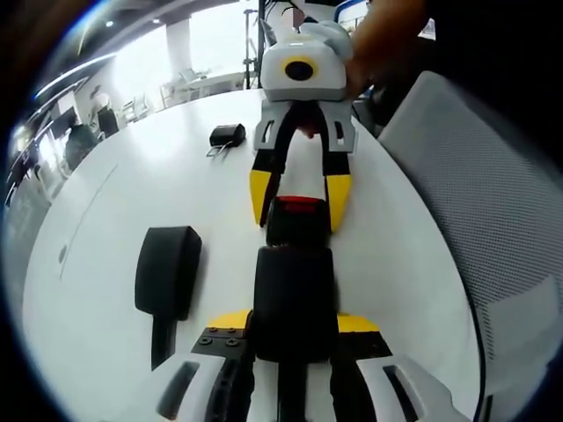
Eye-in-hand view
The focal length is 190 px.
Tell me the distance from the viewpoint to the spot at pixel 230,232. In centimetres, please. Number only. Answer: 16.4
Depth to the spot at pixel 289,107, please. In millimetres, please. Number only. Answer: 162
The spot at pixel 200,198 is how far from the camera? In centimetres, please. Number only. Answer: 19.2
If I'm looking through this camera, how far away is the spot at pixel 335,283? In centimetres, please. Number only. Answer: 13.7
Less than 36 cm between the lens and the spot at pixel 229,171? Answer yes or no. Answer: Yes.
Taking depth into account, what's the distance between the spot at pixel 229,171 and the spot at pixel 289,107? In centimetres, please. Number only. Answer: 10.9
